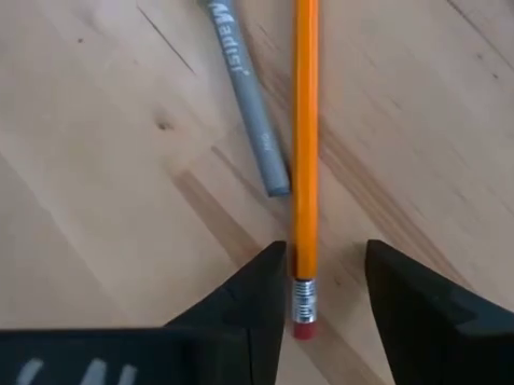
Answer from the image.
The fingertips will meet the grey pen after a gripper-frame move of 0.02 metres to the left, 0.04 metres up and 0.02 metres forward.
Expressed in the hand's own frame, the displacement to the red eraser is 0.01 metres to the left, 0.02 metres down and 0.01 metres back.
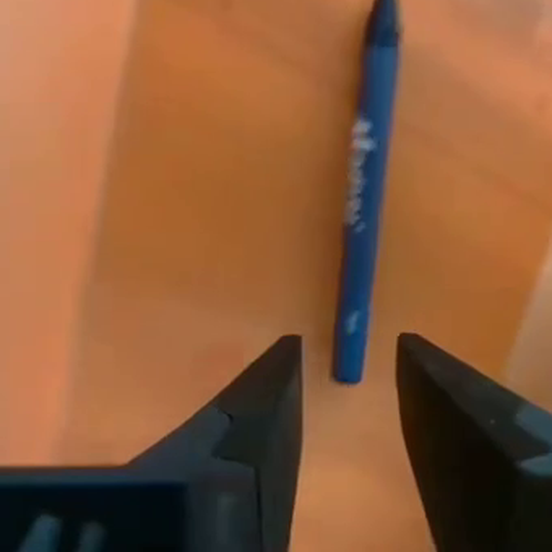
The fingertips will meet the blue crayon after a gripper-frame move of 0.00 metres to the right, 0.04 metres up and 0.02 metres forward.
